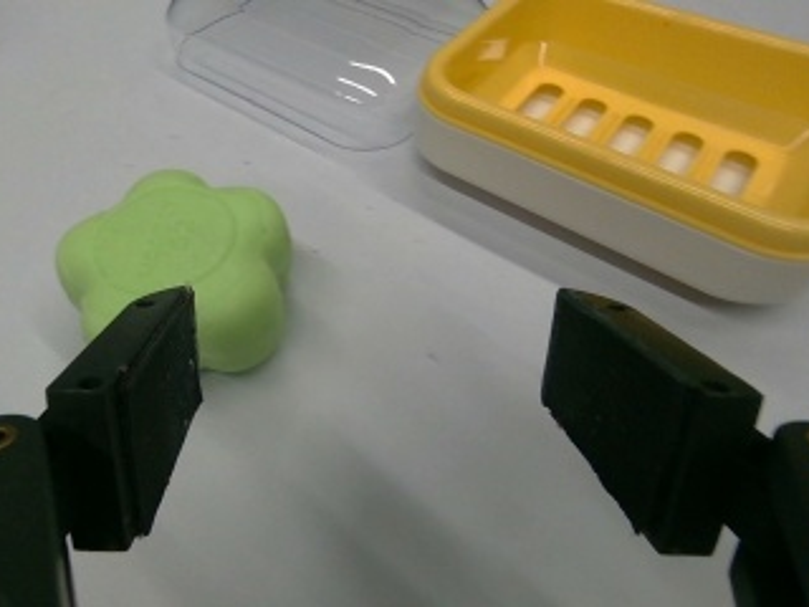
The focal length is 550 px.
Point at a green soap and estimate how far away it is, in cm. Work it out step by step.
Location: (198, 233)
Opposite edges: (64, 236), (282, 292)
Apparent size = √((282 - 64)² + (292 - 236)²) = 225 px
Physical size ≈ 6.2 cm
Distance = focal length × physical size / apparent size = 550 × 6.2 / 225 = 15.2 cm
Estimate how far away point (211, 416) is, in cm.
15.2
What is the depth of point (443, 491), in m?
0.136
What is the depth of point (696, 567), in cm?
12.2
